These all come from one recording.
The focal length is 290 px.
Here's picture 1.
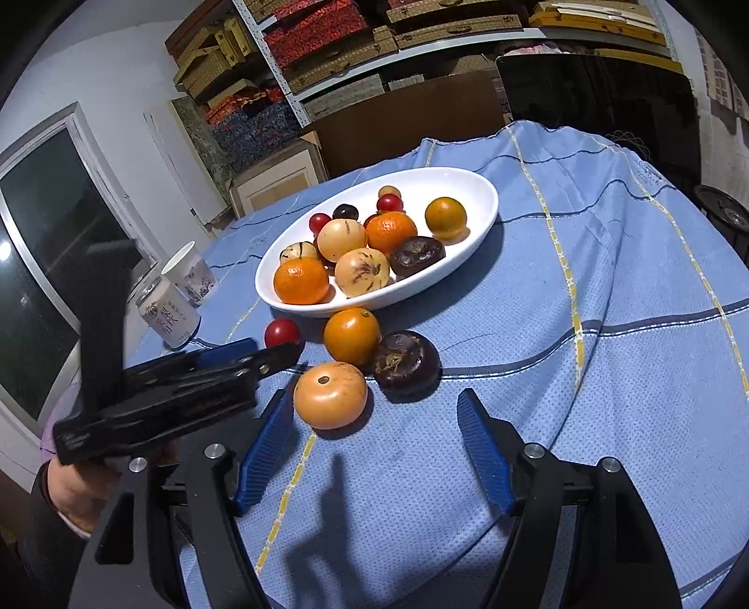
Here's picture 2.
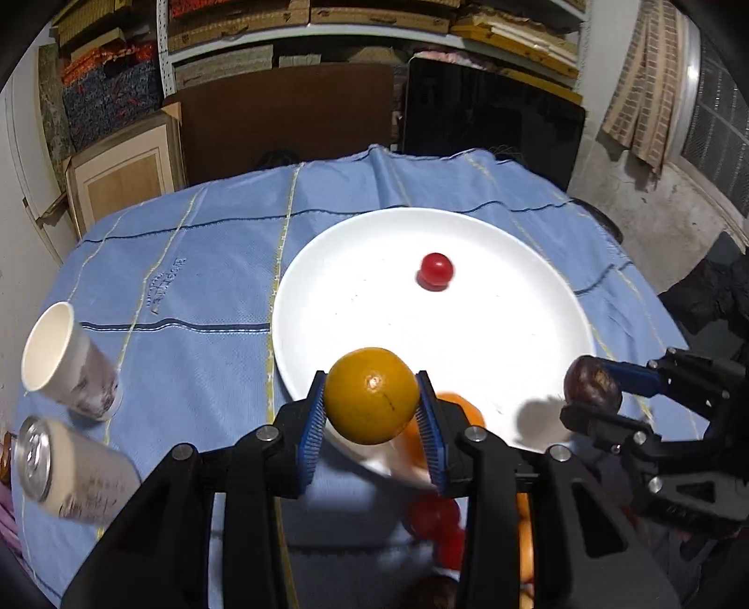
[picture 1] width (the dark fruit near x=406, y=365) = 39 millimeters
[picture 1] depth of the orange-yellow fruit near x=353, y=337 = 175 millimeters
